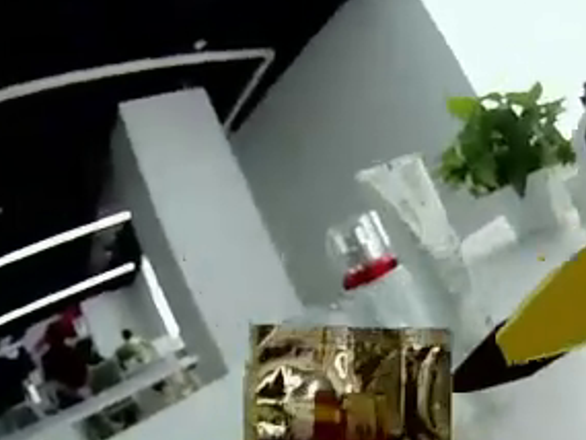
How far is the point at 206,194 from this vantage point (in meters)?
2.910

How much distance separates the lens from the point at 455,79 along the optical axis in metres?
2.283

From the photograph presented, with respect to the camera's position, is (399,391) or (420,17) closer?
(399,391)

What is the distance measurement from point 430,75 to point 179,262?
1901mm

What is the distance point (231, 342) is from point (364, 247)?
244.9cm

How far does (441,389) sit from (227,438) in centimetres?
46.1

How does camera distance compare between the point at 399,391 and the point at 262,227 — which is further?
the point at 262,227

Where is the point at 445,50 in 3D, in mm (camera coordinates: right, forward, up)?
(857, 2287, 999)

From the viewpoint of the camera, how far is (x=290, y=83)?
3322mm

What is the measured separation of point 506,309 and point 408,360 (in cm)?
42.8

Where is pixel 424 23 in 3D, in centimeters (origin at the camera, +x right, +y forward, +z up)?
(75.7, 234.0, 118.9)

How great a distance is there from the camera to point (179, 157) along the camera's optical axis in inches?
115.09

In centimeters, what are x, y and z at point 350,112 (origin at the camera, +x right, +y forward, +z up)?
(38.9, 294.4, 75.0)

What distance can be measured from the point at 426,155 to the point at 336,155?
76.2 centimetres

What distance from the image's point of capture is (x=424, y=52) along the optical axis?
238.9cm

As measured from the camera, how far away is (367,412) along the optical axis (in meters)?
0.101

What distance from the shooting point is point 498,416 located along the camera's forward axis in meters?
0.245

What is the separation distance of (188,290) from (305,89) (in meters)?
1.707

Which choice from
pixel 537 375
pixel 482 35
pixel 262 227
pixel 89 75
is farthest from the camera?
pixel 262 227

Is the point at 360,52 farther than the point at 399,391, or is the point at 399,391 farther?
the point at 360,52

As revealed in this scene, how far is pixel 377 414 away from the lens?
0.100 meters

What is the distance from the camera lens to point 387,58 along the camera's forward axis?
2613 millimetres

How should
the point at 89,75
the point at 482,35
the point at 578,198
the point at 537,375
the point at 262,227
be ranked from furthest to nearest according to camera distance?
the point at 262,227
the point at 89,75
the point at 482,35
the point at 578,198
the point at 537,375
